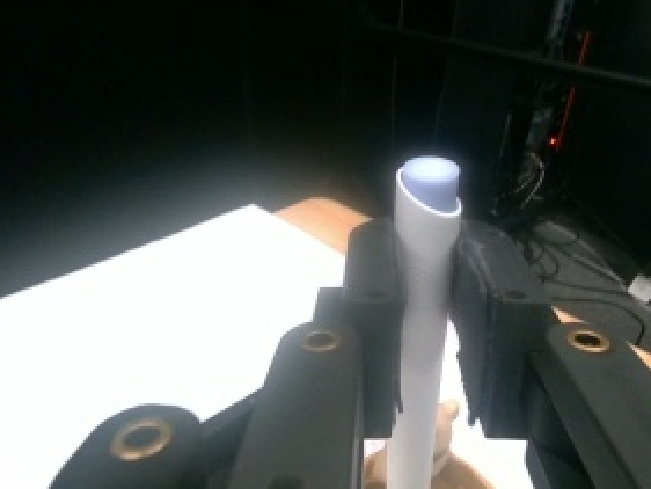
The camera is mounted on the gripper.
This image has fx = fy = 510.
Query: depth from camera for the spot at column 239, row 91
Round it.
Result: about 1.17 m
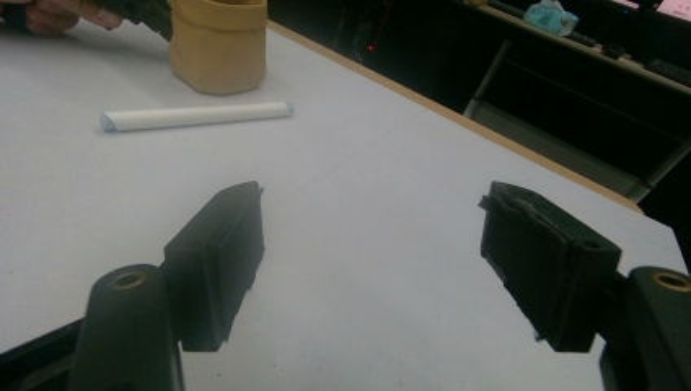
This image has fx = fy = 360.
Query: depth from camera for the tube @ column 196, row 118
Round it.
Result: about 0.26 m
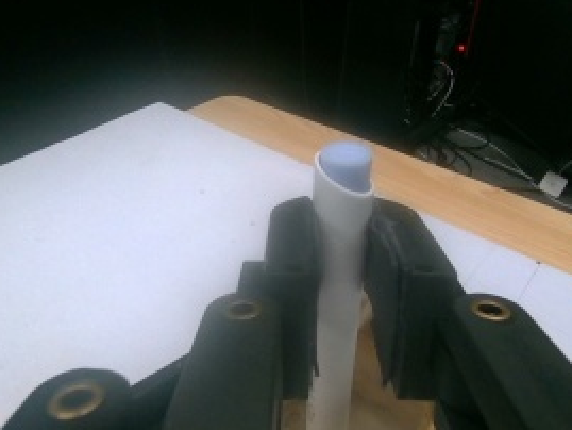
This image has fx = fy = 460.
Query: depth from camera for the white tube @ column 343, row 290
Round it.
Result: about 0.11 m
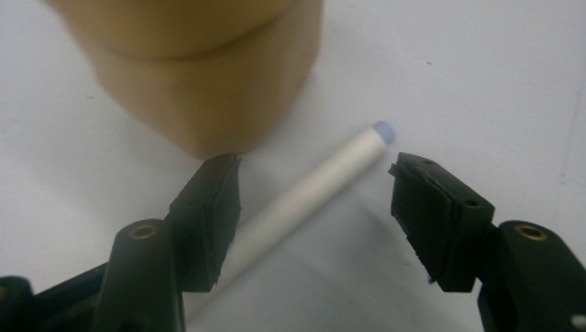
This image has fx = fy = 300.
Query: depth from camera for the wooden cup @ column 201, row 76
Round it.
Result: about 0.07 m
